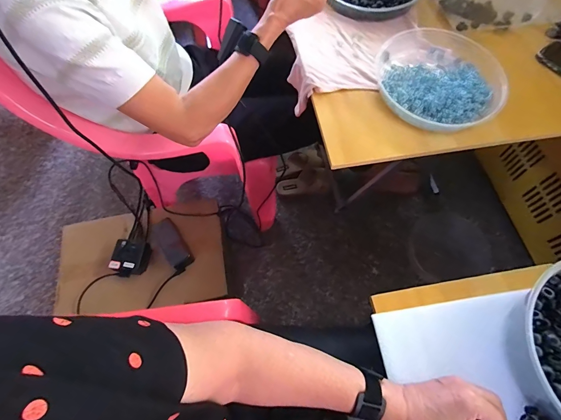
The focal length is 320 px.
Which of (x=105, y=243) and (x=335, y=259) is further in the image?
(x=335, y=259)

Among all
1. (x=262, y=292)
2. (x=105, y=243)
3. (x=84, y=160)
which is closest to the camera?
(x=105, y=243)

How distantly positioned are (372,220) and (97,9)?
0.928m

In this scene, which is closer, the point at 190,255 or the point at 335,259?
the point at 190,255

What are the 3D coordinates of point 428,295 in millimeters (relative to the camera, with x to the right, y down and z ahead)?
(232, 134, 493)

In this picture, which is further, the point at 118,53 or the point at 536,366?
the point at 118,53

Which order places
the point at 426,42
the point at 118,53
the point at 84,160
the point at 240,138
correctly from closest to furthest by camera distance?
the point at 118,53 < the point at 426,42 < the point at 240,138 < the point at 84,160

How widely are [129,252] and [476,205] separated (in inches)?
43.49

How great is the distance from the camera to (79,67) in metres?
0.461

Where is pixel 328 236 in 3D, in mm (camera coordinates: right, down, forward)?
(165, 90, 1084)

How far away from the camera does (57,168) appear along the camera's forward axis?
1.347 meters

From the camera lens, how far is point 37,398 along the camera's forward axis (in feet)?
0.534

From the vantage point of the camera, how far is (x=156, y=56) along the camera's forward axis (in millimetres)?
624

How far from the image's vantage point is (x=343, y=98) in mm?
619

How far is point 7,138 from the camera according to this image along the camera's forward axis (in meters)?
1.536

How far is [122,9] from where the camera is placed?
0.573m

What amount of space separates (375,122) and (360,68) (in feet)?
0.445

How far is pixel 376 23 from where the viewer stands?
0.703 meters

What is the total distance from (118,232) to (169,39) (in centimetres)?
54.1

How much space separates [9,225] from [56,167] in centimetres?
28.2

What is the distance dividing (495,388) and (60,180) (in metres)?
1.527

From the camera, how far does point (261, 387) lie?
35.3 centimetres

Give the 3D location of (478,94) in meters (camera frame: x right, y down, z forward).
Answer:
(0.377, -0.219, 0.594)
